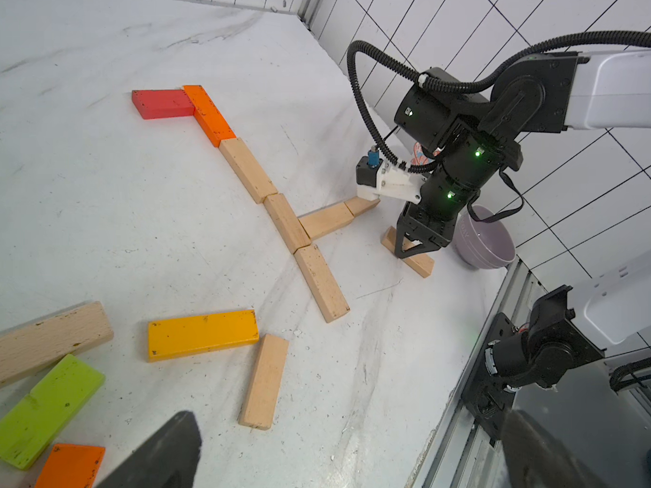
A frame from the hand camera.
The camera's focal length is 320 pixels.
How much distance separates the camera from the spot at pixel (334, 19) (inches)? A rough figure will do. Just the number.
29

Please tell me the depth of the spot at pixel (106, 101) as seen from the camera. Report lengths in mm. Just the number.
374

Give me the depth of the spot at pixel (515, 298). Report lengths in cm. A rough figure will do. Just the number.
60

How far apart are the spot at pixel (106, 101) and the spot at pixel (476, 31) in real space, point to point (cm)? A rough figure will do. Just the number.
60

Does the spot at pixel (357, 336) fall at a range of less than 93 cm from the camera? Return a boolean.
true

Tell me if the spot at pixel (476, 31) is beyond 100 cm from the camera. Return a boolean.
false

